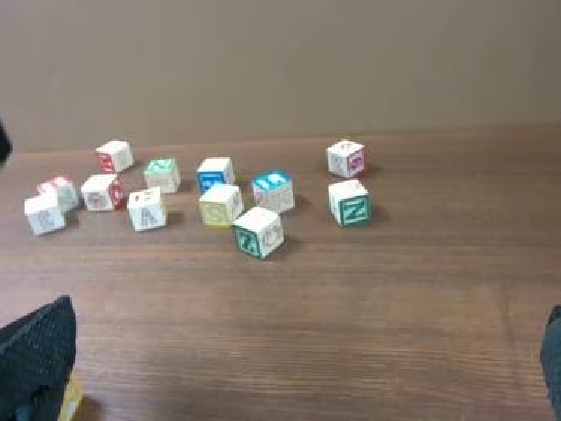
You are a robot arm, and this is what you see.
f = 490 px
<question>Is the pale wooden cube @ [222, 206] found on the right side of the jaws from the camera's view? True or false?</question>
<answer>False</answer>
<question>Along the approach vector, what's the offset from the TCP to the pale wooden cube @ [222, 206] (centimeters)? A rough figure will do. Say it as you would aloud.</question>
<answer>Thirty-three centimetres</answer>
